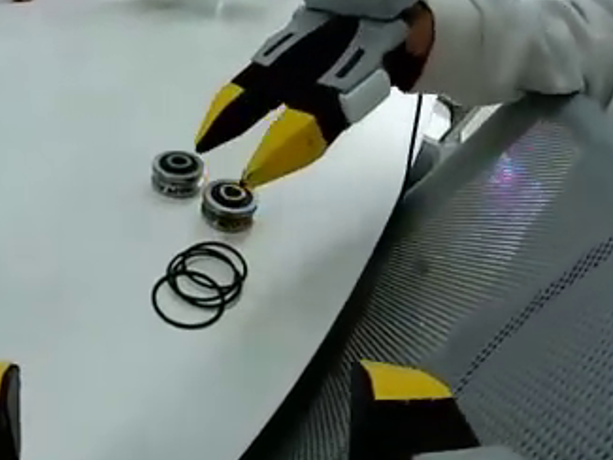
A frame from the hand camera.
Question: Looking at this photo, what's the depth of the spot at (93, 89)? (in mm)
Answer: 401 mm

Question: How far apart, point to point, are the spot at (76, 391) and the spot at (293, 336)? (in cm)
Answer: 12.7 cm

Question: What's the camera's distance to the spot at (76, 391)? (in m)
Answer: 0.165 m

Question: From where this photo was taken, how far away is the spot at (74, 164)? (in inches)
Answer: 11.4 in

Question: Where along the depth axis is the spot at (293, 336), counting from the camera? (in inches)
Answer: 9.3 in

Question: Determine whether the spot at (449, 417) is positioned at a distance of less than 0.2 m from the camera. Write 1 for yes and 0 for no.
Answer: 1

